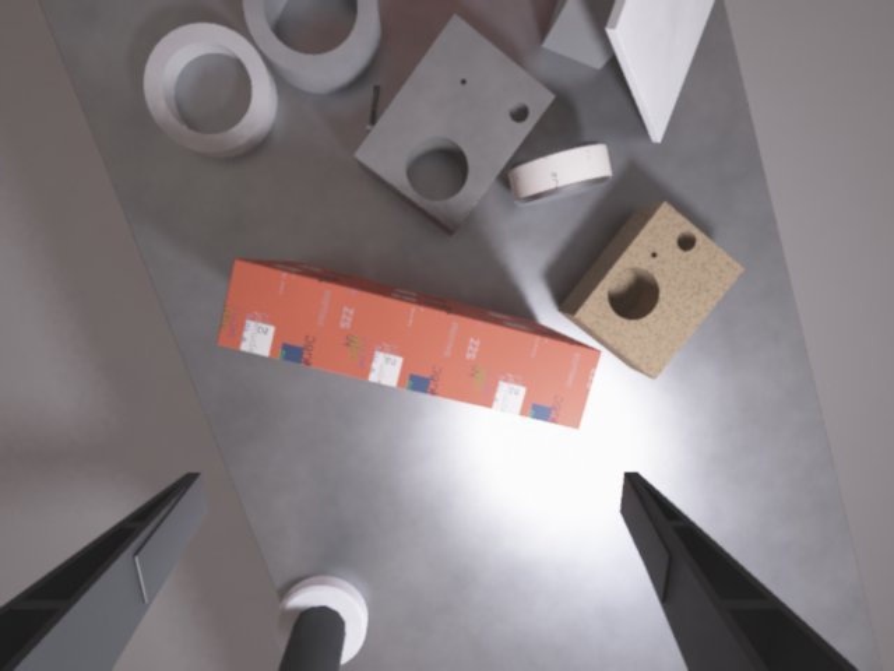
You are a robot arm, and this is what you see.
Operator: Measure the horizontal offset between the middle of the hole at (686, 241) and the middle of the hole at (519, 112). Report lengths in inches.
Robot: 7.2 inches
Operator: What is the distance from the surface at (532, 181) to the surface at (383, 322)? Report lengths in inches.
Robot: 7.5 inches
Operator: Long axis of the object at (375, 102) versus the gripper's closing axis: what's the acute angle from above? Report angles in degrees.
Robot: 80°
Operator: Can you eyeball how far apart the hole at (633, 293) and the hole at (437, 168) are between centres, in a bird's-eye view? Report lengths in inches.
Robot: 7.9 inches
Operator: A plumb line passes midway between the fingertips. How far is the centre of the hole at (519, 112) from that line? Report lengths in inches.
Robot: 7.9 inches
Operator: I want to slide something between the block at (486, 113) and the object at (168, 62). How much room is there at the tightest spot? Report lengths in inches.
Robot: 3.5 inches
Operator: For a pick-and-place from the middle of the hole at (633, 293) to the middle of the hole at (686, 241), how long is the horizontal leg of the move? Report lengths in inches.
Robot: 2.5 inches
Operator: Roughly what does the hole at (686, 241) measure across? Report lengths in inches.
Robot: 0.7 inches
